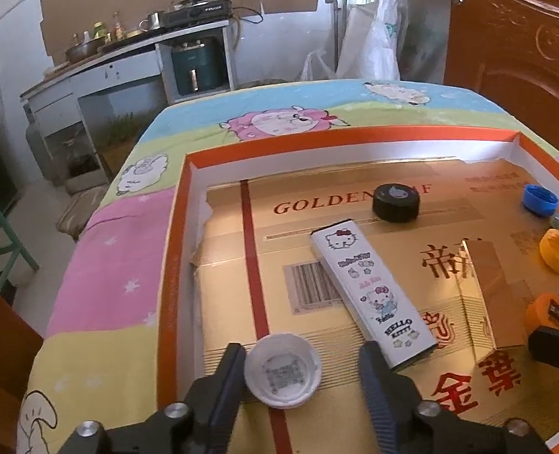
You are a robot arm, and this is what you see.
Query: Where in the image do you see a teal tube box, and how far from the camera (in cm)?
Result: teal tube box not found
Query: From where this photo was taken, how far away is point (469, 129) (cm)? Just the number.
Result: 22.0
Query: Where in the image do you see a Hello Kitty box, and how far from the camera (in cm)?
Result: (371, 292), 12.7cm
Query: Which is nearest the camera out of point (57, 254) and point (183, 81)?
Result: point (57, 254)
